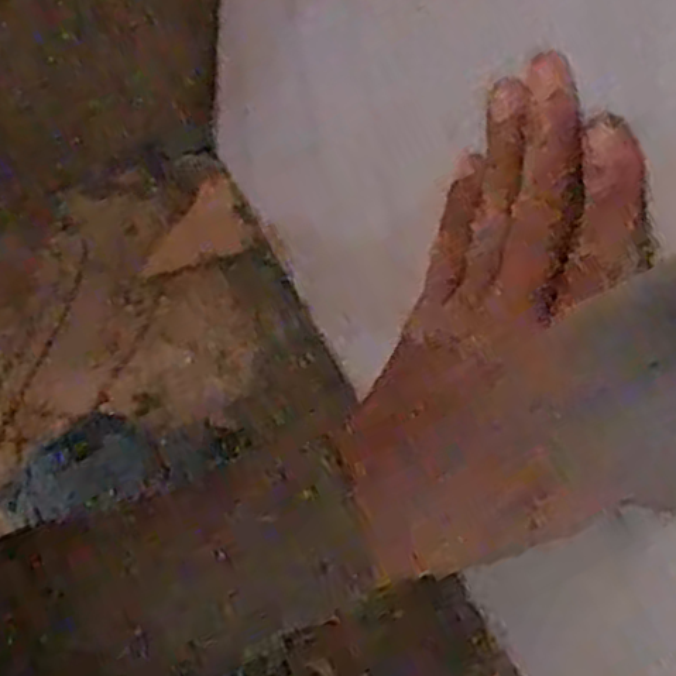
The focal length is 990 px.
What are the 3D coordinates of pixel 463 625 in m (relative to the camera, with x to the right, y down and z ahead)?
(0.071, 0.161, 0.589)

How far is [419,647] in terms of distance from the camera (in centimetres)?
58.5

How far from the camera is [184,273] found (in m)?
0.709

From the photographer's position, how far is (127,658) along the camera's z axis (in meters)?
0.577

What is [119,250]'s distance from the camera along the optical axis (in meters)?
0.705

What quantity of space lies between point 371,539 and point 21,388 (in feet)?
0.822

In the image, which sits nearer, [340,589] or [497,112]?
[497,112]

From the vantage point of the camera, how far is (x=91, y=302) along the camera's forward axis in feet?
2.273

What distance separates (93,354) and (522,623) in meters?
0.322

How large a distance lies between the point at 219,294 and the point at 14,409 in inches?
6.21

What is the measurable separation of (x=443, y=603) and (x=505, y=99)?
327mm

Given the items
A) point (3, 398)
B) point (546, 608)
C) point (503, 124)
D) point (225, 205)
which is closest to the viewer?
point (503, 124)

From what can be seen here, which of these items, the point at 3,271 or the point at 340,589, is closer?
the point at 340,589

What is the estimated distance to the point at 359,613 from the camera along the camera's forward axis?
0.588m

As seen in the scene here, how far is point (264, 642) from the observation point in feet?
1.916

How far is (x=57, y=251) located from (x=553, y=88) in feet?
1.467

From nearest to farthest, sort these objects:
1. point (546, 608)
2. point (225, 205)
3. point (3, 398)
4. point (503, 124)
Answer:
point (503, 124), point (546, 608), point (3, 398), point (225, 205)

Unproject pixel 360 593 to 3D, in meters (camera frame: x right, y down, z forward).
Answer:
(0.013, 0.144, 0.593)

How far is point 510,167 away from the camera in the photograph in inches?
14.31

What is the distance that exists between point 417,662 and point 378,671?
0.86 inches

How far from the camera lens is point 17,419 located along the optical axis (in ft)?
2.143

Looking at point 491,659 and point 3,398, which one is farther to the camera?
point 3,398

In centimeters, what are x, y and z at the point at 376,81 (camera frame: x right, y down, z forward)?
(2.6, -17.2, 65.1)
